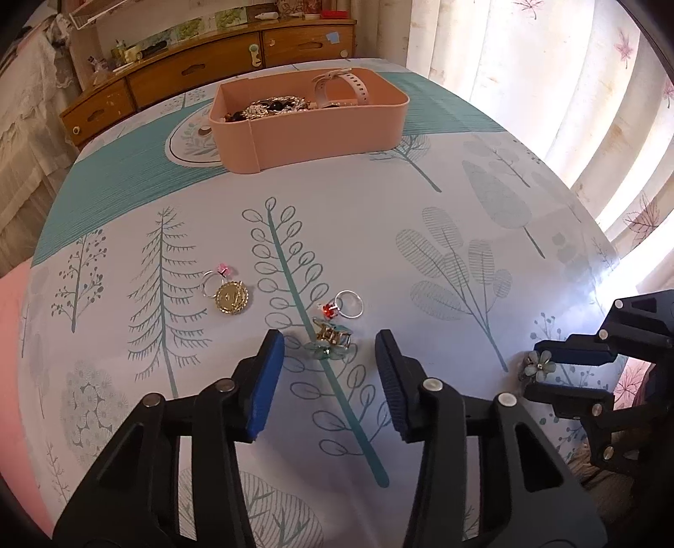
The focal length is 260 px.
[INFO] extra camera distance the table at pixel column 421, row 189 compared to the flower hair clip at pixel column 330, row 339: 2.6 inches
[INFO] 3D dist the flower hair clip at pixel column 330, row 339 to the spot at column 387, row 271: 2.1 inches
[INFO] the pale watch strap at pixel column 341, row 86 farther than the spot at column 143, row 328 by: 5.2 inches
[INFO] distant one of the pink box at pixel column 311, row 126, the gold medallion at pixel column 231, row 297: the pink box
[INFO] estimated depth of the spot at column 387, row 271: 5.9 inches
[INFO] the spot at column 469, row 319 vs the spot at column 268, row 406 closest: the spot at column 268, row 406
